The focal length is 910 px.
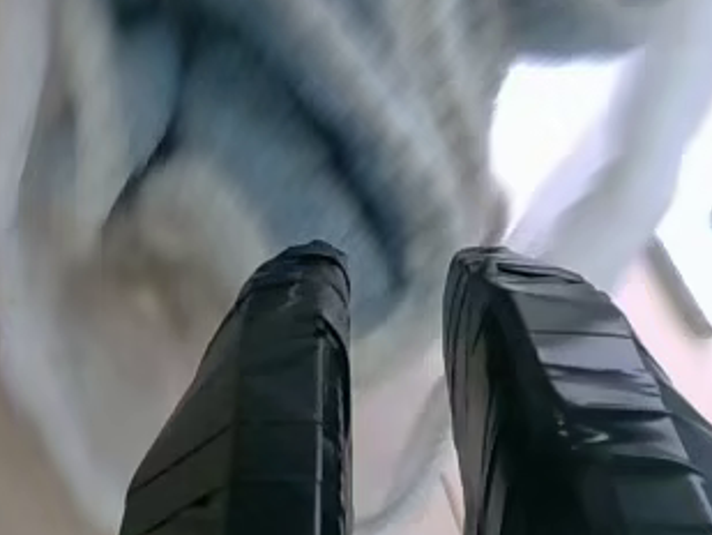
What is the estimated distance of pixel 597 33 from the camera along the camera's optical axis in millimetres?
148

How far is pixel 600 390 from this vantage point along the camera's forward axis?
0.068 m

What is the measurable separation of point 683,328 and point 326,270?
0.258 m

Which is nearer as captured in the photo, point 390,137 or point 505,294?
point 505,294

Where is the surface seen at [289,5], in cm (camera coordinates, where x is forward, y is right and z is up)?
(12.0, -0.9, 3.5)

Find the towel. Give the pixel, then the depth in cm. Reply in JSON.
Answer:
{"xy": [337, 79], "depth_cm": 12.3}

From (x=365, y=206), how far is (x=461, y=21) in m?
0.032

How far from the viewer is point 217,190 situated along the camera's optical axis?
0.127 meters

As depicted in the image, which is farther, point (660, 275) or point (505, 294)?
point (660, 275)

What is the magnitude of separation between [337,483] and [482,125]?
84mm

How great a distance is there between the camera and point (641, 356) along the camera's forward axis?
2.87 inches

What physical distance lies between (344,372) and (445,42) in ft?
0.238

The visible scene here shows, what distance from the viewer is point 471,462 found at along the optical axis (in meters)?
0.080

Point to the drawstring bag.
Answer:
(683,79)

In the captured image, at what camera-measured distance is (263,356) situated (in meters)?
0.071

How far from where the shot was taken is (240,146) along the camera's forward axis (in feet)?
0.414

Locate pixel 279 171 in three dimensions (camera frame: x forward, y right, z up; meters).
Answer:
(0.126, -0.011, 0.013)

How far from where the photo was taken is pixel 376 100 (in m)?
0.125
